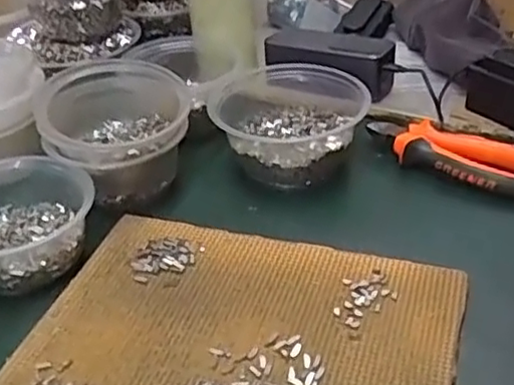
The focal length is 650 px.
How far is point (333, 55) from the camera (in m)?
0.65
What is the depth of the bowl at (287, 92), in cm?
60.7
